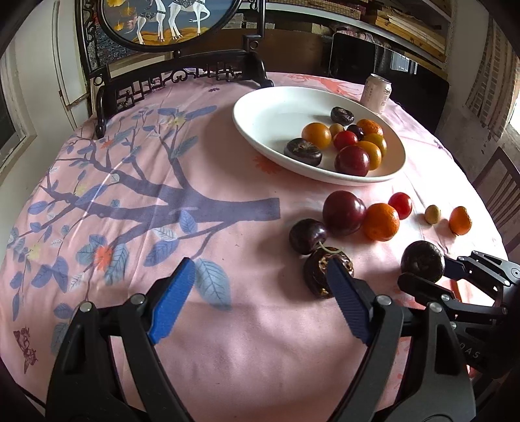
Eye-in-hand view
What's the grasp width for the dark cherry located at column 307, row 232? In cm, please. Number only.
3.0

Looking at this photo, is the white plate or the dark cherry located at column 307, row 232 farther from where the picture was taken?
white plate

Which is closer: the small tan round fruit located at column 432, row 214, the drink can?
small tan round fruit

